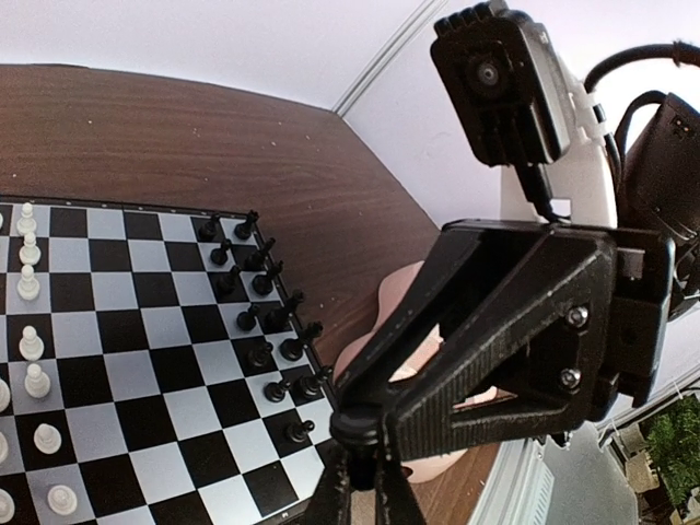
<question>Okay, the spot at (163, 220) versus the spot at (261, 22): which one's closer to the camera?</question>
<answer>In the comparison between the spot at (163, 220) and the spot at (261, 22), the closer to the camera is the spot at (163, 220).</answer>
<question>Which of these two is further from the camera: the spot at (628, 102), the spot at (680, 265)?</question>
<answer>Of the two, the spot at (628, 102) and the spot at (680, 265), the farther is the spot at (628, 102).</answer>
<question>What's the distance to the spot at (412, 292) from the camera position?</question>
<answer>The estimated depth of the spot at (412, 292) from the camera is 0.116 m.</answer>
